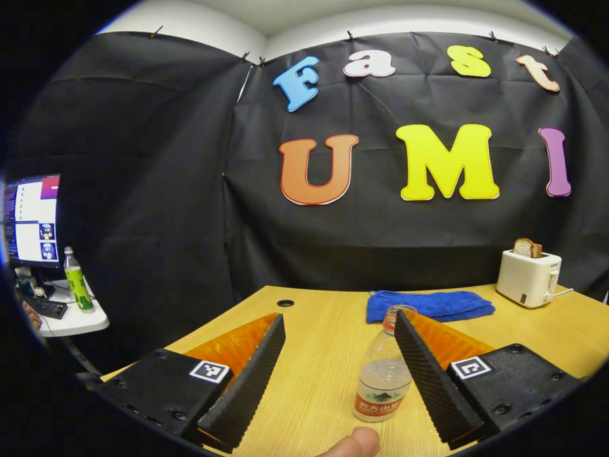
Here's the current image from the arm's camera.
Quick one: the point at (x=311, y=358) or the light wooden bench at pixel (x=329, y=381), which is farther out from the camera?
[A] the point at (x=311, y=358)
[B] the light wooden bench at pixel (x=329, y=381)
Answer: [A] the point at (x=311, y=358)
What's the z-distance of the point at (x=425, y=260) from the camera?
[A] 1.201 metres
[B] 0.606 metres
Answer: [B] 0.606 metres
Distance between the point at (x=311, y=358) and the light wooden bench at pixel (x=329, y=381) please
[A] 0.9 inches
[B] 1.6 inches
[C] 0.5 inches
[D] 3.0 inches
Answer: [D] 3.0 inches
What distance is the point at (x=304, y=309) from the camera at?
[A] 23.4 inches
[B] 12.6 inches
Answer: [A] 23.4 inches
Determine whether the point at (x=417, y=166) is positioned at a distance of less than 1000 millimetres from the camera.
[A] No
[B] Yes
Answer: [B] Yes
